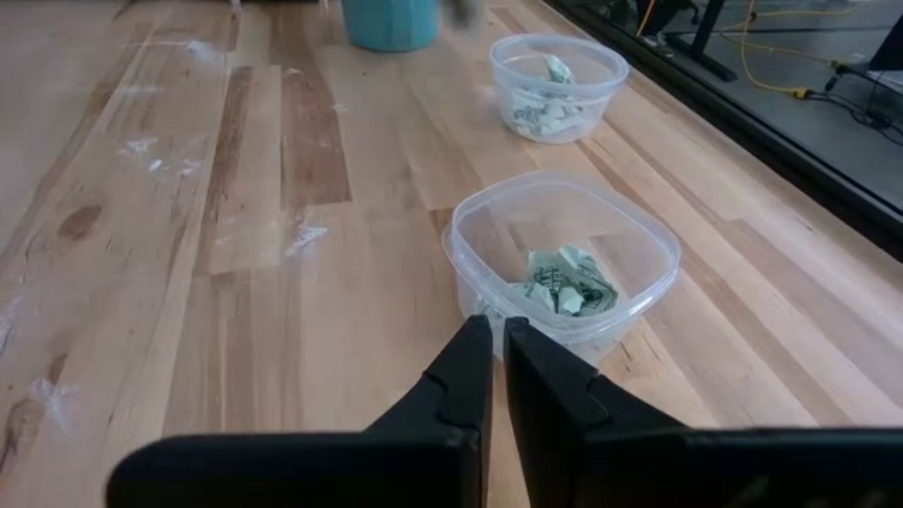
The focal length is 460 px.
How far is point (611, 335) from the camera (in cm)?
20.1
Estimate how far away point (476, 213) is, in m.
0.21
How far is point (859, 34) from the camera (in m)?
3.27
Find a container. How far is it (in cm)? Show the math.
Position in the image: (572, 103)
Opposite edges: (497, 88), (618, 88)
Apparent span = 618 - 497 = 121 px
Actual span ≈ 8.8 cm
Distance = focal length × actual span / apparent span = 460 × 8.8 / 121 = 33.5 cm
